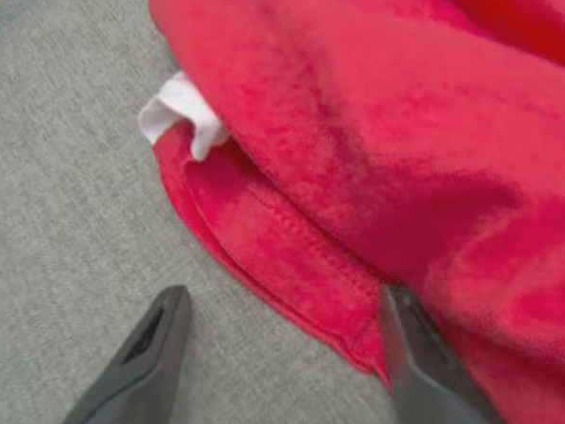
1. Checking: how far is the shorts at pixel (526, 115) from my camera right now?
about 0.090 metres
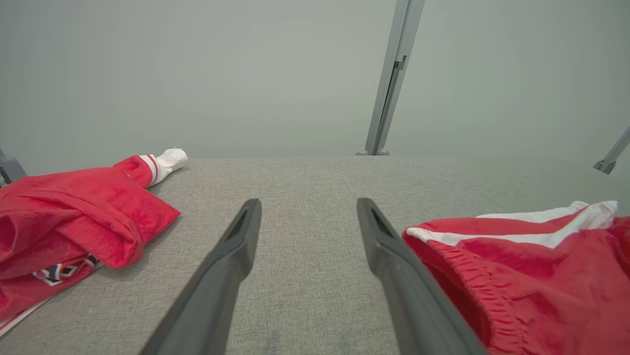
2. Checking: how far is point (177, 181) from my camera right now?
about 0.320 metres
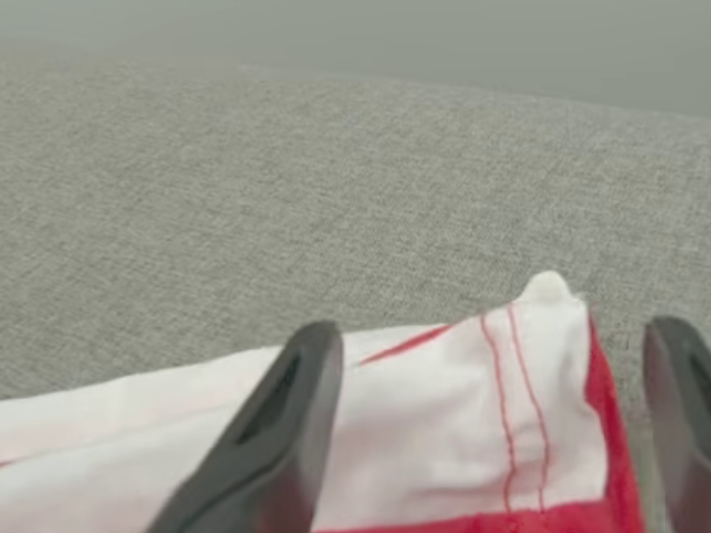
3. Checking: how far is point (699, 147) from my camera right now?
about 0.188 metres
